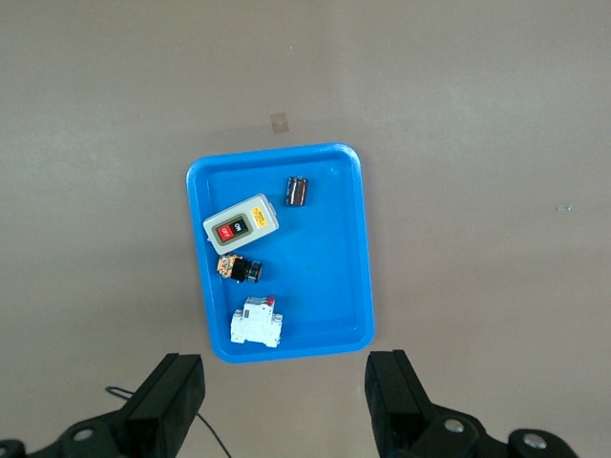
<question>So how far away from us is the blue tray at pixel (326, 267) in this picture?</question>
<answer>Roughly 60.7 centimeters.</answer>
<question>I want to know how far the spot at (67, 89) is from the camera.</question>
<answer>About 56.3 centimeters.</answer>
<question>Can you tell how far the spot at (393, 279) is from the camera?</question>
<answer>Roughly 61.2 centimeters.</answer>
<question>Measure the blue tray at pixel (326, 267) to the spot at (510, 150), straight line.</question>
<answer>About 34.7 centimeters apart.</answer>
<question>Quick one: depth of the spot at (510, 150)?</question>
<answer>58.1 centimeters.</answer>
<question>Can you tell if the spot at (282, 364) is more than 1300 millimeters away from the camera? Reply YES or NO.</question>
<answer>NO.</answer>
